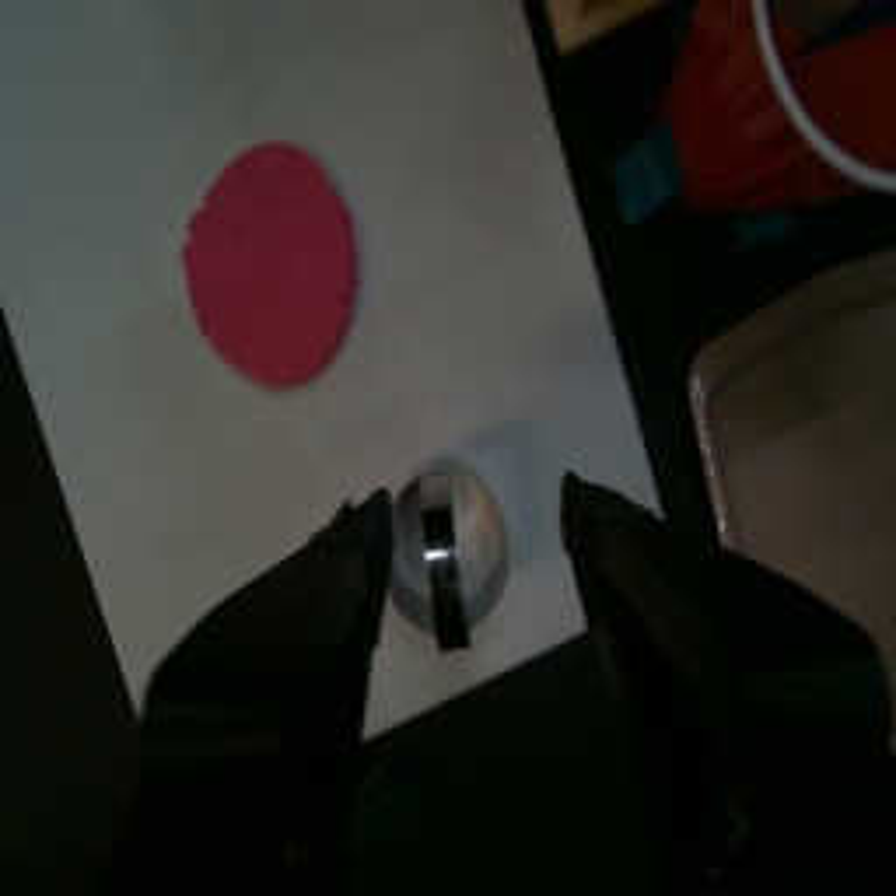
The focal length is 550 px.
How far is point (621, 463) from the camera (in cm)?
27.3
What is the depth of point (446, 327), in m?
0.276
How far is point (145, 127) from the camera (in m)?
0.273
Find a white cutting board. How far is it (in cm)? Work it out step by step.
Pixel: (481, 337)
Edges: (41, 410), (590, 255)
Apparent size = sqrt((590 - 41)^2 + (410 - 255)^2) = 570 px
Actual size ≈ 28.6 cm
Depth = focal length * actual size / apparent size = 550 * 28.6 / 570 = 27.6 cm
